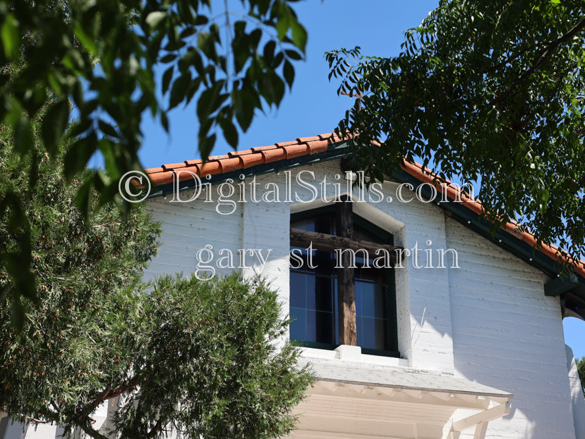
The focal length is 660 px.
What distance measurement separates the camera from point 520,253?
10.4 m

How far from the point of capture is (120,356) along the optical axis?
530 centimetres

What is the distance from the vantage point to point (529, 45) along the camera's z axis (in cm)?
625

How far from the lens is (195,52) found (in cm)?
234

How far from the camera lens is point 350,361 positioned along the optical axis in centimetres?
882

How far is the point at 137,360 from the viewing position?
535cm

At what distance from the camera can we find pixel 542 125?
640cm

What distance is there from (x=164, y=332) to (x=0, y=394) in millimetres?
1260

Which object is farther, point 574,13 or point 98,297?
point 574,13

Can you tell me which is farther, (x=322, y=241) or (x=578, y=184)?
(x=322, y=241)

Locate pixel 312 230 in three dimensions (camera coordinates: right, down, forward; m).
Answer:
(0.30, 0.16, 9.99)

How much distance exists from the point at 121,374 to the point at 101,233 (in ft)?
3.97

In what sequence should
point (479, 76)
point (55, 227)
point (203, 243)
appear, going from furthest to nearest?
point (203, 243)
point (479, 76)
point (55, 227)

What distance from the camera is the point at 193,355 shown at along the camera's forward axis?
5297 millimetres

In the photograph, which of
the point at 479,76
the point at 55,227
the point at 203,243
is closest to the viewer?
the point at 55,227

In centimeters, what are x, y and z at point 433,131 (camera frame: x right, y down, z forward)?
(136, -84, 635)

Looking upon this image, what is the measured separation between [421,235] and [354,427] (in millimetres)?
3126

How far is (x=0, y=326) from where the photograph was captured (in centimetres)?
449

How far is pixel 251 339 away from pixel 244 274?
123 inches

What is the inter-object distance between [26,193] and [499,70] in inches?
174

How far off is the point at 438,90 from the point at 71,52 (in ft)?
15.6

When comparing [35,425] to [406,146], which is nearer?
[35,425]

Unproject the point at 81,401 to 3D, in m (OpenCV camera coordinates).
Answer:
(-1.68, 1.45, 5.31)
